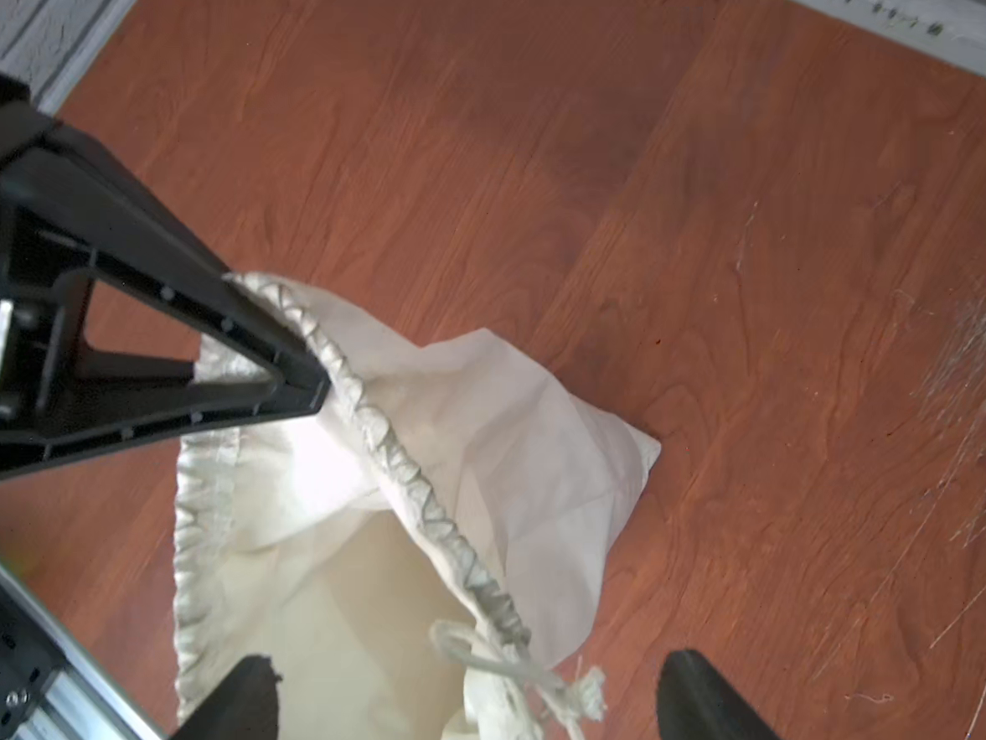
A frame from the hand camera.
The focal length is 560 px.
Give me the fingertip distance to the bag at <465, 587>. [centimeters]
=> 3
